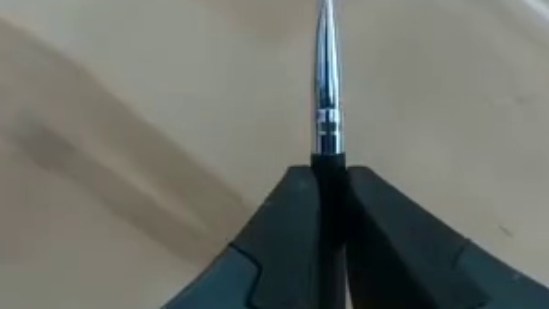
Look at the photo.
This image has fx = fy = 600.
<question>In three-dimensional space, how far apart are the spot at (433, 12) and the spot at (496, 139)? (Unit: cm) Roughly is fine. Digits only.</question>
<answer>3</answer>
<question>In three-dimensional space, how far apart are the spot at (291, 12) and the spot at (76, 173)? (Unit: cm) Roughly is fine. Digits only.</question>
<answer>6</answer>
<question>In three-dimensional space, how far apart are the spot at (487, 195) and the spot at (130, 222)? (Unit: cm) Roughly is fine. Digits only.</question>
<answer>8</answer>
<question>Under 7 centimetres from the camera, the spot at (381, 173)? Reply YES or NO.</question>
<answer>NO.</answer>
